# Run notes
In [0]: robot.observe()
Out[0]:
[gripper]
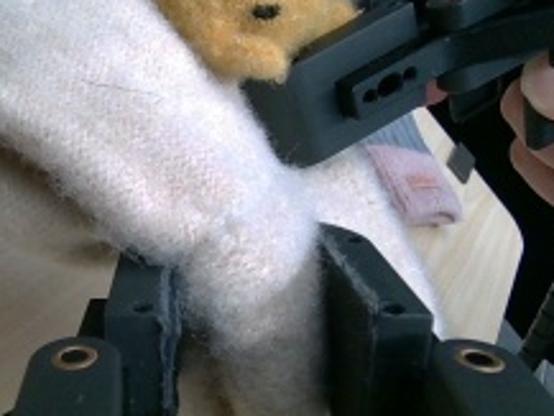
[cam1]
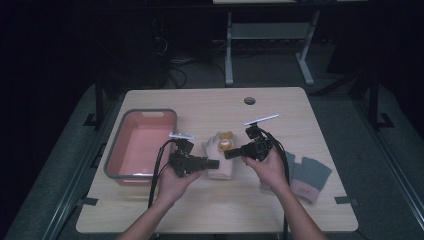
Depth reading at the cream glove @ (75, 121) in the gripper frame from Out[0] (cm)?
about 7.8 cm
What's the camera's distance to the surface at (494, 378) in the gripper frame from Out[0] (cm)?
about 6.8 cm
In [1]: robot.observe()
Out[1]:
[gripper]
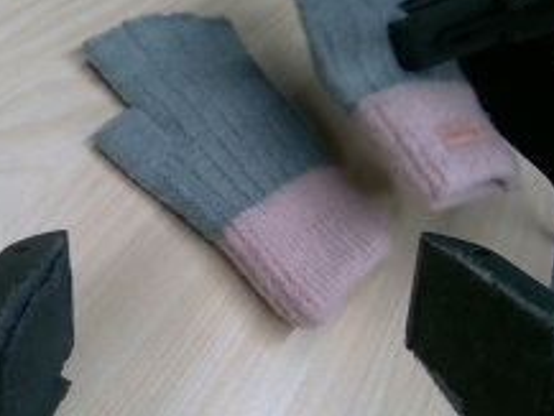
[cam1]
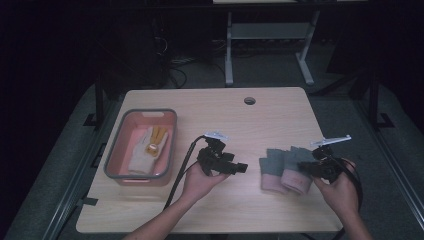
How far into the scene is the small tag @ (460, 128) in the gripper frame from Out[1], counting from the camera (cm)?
about 24.1 cm
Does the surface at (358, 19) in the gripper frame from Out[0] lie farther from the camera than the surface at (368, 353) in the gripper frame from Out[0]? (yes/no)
yes
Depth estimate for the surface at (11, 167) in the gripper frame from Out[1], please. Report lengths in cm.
about 19.5 cm
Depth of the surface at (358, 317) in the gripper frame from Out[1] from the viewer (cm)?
about 24.9 cm
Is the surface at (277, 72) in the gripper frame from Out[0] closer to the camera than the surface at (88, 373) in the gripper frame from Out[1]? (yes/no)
yes
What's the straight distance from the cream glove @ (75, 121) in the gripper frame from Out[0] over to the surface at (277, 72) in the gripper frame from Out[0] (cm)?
about 4.8 cm
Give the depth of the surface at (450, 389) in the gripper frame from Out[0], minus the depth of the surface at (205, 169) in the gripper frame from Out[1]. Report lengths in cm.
-16.5 cm
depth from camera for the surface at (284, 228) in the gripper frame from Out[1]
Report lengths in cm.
about 22.9 cm
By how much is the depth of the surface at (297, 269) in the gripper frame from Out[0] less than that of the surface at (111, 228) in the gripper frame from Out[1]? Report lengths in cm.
11.3 cm
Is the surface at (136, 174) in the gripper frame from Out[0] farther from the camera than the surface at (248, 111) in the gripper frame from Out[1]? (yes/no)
no
